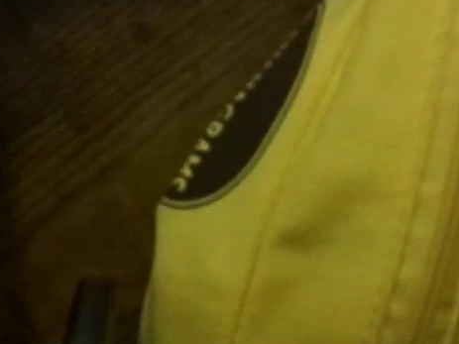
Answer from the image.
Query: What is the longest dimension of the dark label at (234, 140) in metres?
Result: 0.043 metres
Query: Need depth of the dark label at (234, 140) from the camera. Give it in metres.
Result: 0.151 metres
